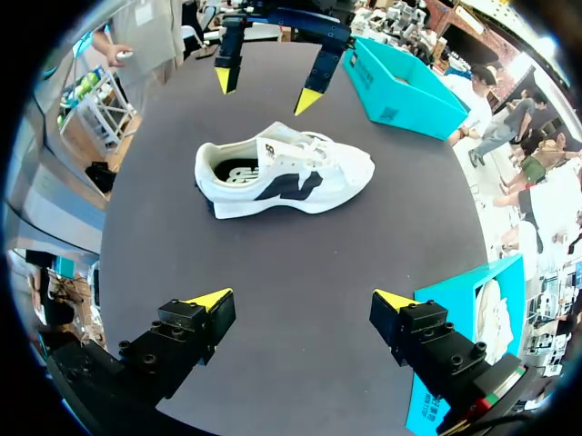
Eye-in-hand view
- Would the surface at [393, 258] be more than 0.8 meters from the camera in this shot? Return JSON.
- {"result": false}
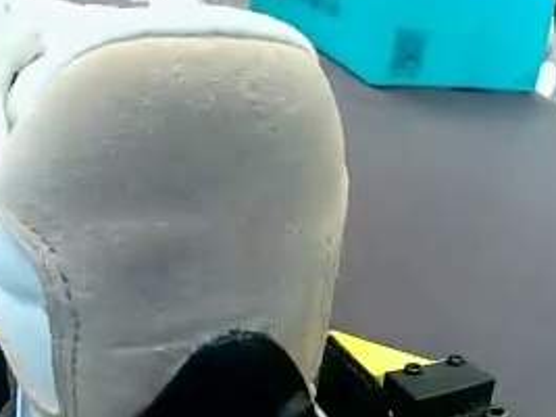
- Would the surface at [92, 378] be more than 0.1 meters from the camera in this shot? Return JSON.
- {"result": false}
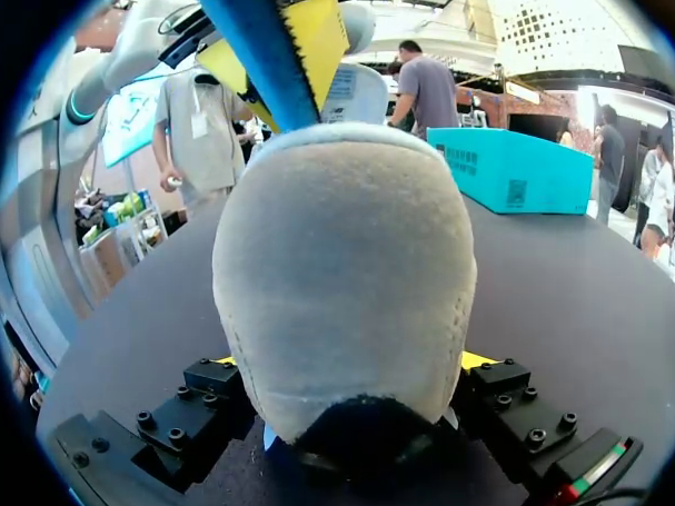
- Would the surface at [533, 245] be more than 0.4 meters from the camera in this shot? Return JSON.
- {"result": false}
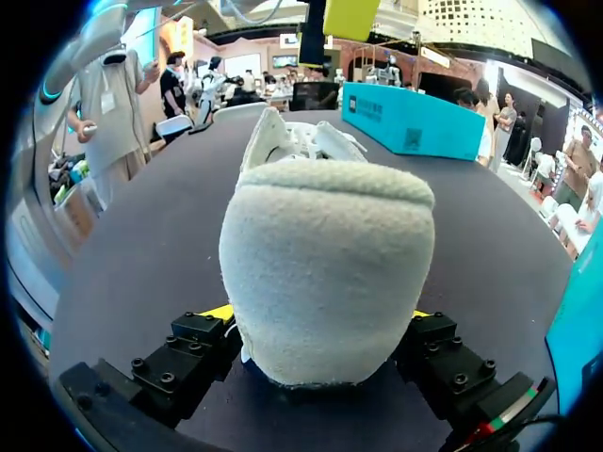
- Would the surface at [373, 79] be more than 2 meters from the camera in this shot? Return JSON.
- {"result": true}
